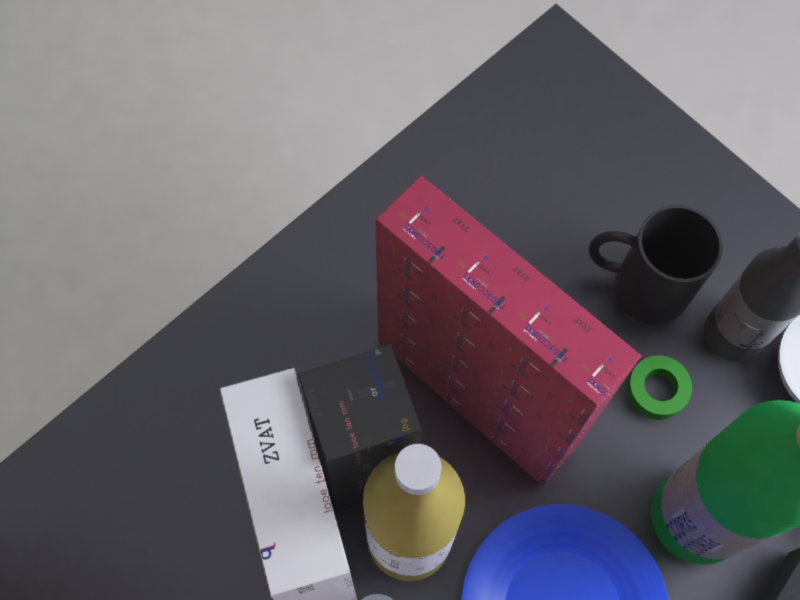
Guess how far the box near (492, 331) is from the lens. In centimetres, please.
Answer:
78.3 centimetres.
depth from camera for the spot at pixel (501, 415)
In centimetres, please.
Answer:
Roughly 92.6 centimetres.
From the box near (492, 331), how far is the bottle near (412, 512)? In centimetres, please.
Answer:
Approximately 14.1 centimetres.
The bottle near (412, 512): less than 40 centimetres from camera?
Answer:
no
